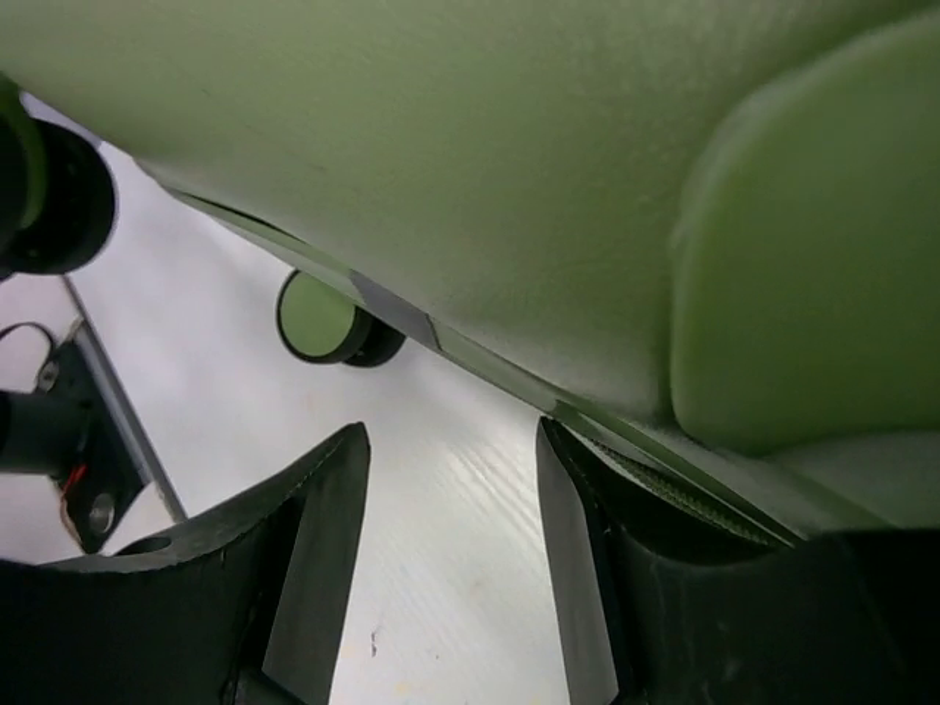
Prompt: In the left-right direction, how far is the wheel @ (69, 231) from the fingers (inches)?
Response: Approximately 5.9in left.

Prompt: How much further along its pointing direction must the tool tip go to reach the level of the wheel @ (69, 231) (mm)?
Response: About 98mm, forward only.

